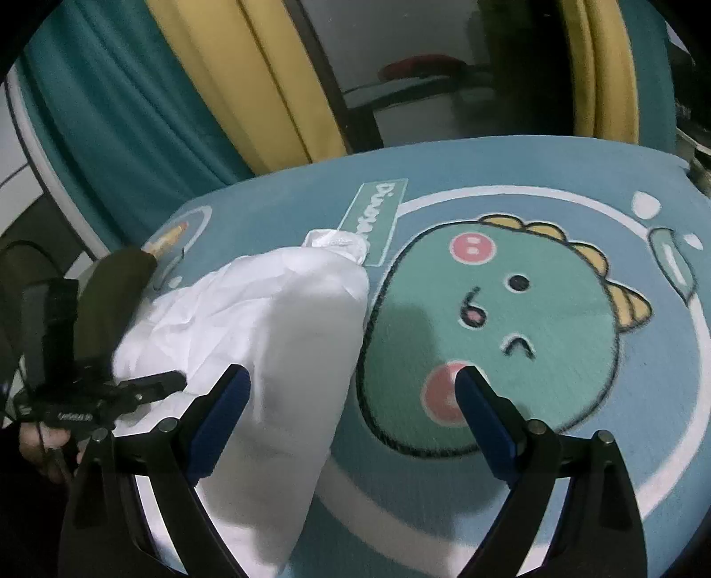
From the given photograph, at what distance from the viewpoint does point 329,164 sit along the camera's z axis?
41.5 cm

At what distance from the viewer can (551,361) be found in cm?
11.6

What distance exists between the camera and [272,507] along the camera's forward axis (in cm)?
9.4

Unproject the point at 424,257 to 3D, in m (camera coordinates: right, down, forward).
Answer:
(0.054, -0.028, 0.204)

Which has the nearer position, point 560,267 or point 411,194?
point 560,267

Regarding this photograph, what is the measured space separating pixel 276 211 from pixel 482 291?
29.1 cm

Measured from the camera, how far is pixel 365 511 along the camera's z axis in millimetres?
102

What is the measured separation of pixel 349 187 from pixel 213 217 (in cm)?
27.8

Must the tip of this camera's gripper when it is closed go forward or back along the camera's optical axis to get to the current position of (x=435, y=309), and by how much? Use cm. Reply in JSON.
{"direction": "forward", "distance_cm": 4.0}

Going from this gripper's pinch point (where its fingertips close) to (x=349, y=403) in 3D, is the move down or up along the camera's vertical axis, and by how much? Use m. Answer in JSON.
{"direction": "down", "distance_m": 0.026}

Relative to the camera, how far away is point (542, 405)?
104 millimetres

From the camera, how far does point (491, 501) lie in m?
0.085

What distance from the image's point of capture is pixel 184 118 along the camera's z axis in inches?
15.91

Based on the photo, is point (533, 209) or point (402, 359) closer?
point (402, 359)

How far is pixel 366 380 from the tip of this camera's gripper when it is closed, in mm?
29

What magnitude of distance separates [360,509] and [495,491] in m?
0.065

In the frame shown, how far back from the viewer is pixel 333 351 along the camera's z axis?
0.142 meters

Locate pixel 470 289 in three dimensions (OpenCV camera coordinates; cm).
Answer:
(7.6, -0.3, 16.9)

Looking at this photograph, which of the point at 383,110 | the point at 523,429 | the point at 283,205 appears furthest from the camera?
the point at 383,110

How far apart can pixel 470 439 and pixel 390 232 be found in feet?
0.595

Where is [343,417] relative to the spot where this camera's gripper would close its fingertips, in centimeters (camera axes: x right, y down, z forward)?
(-0.7, 3.3, 1.3)

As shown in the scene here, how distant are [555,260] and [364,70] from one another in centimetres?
72.0

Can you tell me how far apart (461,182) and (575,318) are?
19.0 cm

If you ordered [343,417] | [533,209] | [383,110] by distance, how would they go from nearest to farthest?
1. [343,417]
2. [533,209]
3. [383,110]

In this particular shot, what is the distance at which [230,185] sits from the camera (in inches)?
21.72

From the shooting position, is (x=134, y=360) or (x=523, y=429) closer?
(x=523, y=429)

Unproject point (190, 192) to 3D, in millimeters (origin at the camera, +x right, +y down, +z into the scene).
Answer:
(-446, -278, 609)
